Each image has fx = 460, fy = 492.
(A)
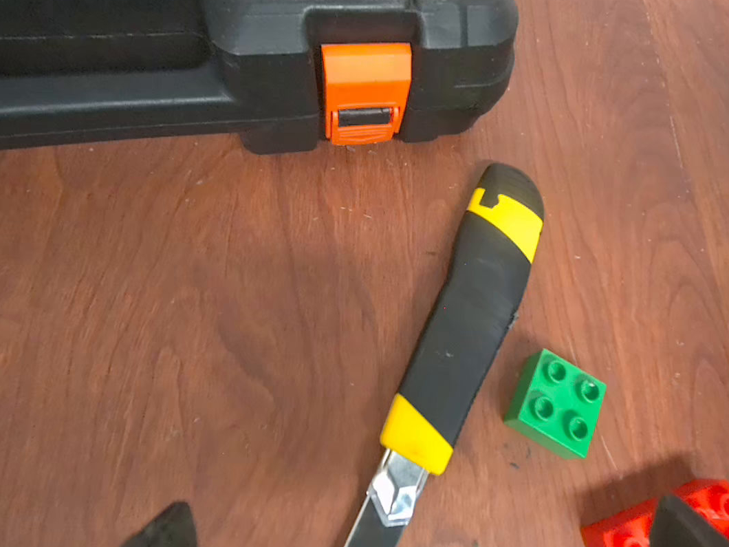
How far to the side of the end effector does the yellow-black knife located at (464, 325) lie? right: 0.6 inches
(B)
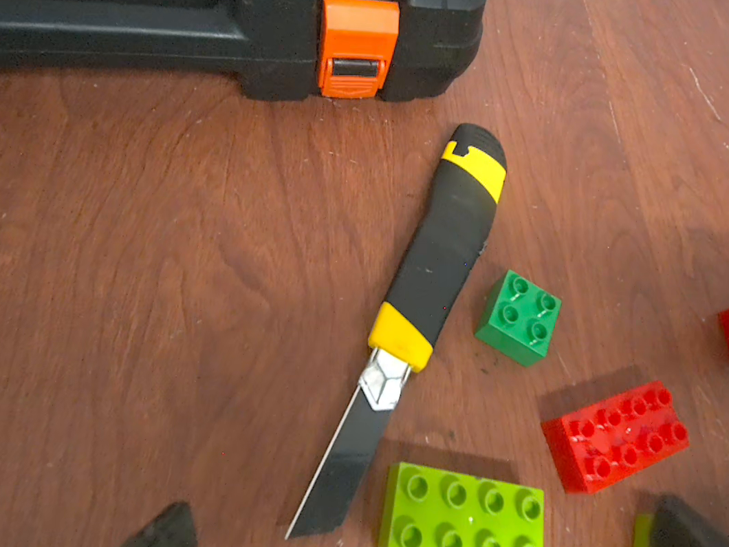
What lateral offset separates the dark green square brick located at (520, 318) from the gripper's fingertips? right: 1.7 inches
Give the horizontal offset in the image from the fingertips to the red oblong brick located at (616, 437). right: 3.4 inches
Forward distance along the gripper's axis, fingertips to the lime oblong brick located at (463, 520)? approx. 2.1 inches
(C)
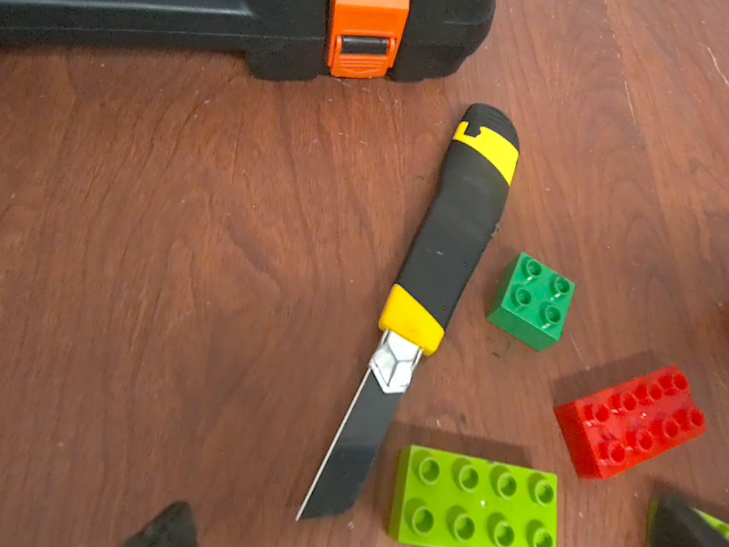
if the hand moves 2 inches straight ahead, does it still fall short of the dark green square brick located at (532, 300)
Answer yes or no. yes
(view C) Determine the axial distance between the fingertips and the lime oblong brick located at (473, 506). approx. 2.1 inches
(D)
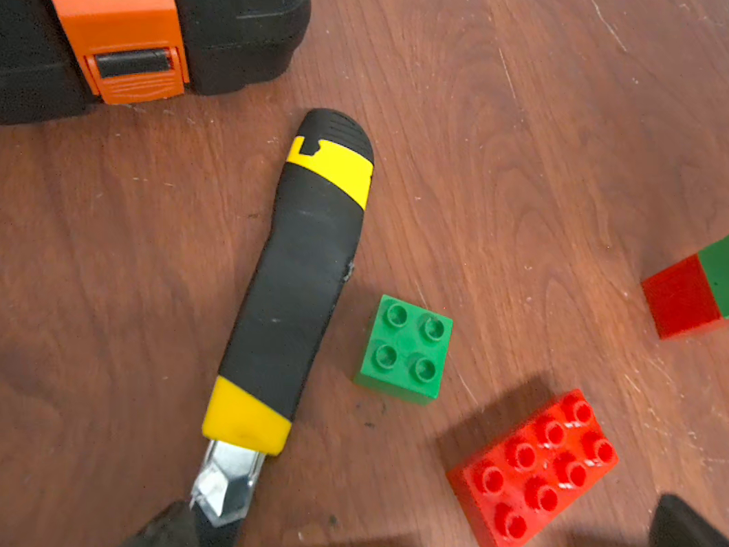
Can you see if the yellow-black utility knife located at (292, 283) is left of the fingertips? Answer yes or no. yes
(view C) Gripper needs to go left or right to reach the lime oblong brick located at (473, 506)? right
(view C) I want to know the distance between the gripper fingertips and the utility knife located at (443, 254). approx. 5.3 inches
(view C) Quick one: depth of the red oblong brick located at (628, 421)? approx. 8.3 inches
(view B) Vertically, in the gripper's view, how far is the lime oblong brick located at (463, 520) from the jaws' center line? down: 3.2 inches
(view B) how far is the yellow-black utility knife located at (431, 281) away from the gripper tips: approx. 5.2 inches
